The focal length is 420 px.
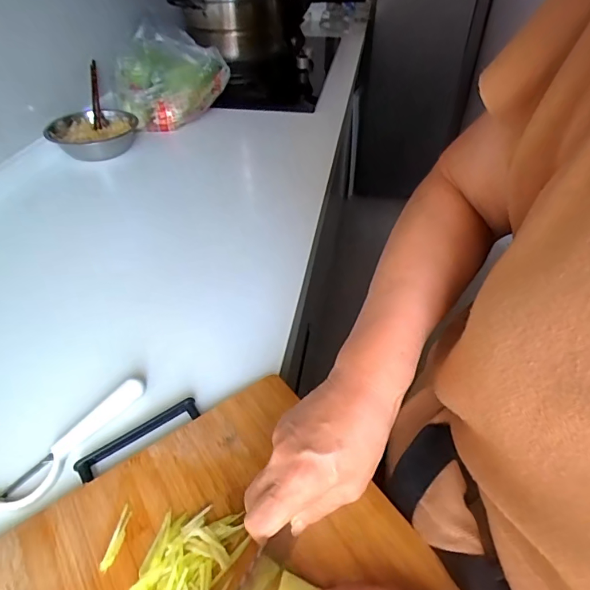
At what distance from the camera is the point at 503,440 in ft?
0.71

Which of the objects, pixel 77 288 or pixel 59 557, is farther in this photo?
pixel 77 288

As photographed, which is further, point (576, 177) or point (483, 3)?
point (483, 3)

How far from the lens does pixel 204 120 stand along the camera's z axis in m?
1.00

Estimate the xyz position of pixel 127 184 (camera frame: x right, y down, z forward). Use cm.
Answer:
(-38.3, -25.2, 95.7)

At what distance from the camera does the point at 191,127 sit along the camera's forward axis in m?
0.98

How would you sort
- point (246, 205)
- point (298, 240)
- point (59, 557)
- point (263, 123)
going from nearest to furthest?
point (59, 557) → point (263, 123) → point (246, 205) → point (298, 240)

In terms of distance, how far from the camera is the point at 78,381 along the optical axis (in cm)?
118.0

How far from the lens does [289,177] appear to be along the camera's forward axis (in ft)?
4.21

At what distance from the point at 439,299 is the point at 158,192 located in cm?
88.6

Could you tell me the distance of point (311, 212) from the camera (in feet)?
4.67

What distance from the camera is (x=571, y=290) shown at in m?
0.17

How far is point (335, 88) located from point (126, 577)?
4.056ft

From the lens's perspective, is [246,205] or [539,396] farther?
[246,205]

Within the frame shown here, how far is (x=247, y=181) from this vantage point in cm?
119.4

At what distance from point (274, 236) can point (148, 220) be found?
0.45 m

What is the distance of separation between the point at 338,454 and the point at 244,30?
1071 millimetres

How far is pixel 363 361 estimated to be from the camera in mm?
287

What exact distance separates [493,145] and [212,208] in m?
0.99

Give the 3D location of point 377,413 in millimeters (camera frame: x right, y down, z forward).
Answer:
(53, 77, 272)

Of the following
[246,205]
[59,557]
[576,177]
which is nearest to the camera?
[576,177]

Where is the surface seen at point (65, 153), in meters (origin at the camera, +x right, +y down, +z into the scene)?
(-0.448, -0.275, 0.818)

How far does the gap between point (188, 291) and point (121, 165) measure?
1.651ft
